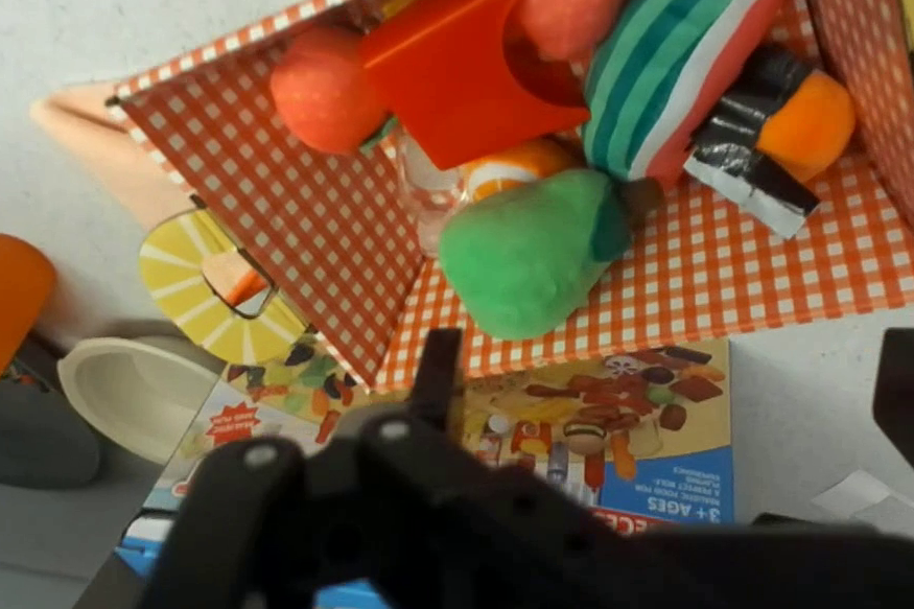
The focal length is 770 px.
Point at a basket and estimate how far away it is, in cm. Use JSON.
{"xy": [709, 280], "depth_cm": 31.5}
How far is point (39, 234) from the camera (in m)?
0.505
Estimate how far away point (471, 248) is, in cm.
30.2
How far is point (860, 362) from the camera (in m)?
0.432
